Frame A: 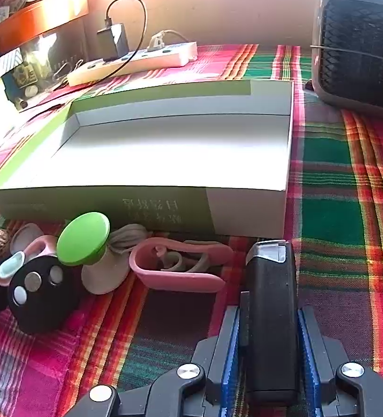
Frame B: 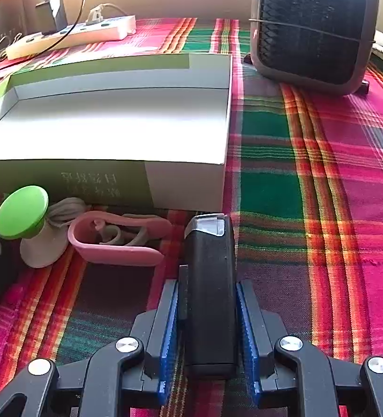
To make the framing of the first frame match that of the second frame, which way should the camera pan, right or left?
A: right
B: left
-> A: right
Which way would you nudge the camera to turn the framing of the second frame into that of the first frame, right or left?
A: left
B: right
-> A: left
